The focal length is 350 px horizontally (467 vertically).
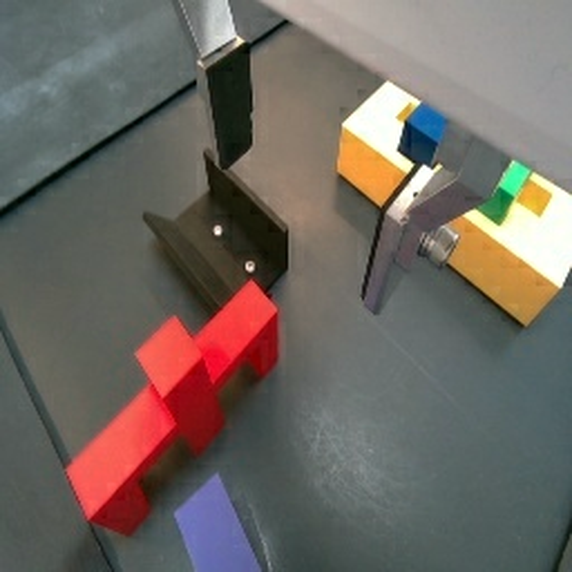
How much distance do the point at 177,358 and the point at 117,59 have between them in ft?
1.234

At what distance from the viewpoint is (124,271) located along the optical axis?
1.189 feet

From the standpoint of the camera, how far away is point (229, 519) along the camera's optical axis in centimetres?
20.2

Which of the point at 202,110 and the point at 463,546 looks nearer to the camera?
the point at 463,546

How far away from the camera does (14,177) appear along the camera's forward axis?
39.6 centimetres

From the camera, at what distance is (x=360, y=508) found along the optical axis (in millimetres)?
266

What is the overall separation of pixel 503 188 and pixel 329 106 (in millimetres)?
252

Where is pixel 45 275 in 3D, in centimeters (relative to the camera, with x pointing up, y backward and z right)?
(0.8, -36.1, -24.4)

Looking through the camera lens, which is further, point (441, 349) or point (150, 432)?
point (441, 349)

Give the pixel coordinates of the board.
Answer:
[459, 224]

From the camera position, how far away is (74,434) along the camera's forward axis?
0.954 ft

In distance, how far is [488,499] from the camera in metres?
0.267

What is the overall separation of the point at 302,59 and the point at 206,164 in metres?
0.251

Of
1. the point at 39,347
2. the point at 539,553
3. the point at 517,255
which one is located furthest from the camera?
the point at 39,347

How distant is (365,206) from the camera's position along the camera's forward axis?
15.67 inches

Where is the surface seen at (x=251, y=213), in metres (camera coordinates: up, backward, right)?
(0.054, -0.348, -0.028)

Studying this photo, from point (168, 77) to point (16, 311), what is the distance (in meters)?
0.292

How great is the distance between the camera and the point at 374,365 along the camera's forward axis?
12.44 inches
